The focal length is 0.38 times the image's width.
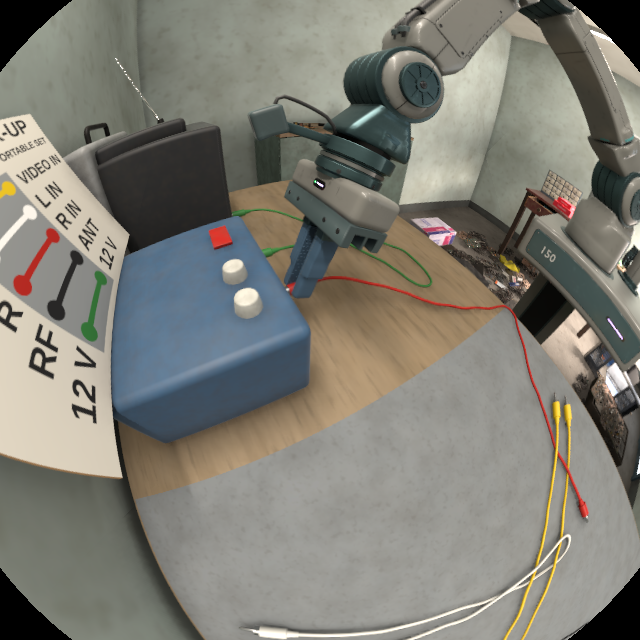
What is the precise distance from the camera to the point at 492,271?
1632mm

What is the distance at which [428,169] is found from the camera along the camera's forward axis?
1916mm

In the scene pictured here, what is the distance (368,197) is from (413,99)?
0.092m

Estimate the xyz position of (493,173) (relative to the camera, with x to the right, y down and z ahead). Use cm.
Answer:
(214.5, -181.1, 209.1)

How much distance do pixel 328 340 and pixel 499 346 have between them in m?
0.249

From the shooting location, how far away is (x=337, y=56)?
2.833ft

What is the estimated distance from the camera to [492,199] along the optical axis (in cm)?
228.4

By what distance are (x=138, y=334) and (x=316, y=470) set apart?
0.190 meters

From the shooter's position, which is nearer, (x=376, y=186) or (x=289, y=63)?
(x=376, y=186)

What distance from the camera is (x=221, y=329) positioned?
162 mm

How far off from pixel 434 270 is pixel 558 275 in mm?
264

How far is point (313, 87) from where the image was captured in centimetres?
100.4

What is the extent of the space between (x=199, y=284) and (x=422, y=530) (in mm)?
300

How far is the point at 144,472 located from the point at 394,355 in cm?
30.5

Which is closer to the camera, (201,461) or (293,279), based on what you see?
(201,461)

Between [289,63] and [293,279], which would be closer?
[293,279]

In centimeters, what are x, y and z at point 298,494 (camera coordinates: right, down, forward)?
(-1.9, 15.3, 17.6)

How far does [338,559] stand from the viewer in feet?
0.448

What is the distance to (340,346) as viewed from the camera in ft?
0.908

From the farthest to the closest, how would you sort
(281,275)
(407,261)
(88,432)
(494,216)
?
(494,216) > (407,261) > (281,275) > (88,432)

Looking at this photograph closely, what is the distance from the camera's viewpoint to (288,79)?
2.987 ft

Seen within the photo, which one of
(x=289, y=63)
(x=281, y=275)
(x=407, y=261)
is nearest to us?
(x=281, y=275)

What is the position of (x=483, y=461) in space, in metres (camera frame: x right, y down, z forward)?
(0.175, 0.151, 0.189)
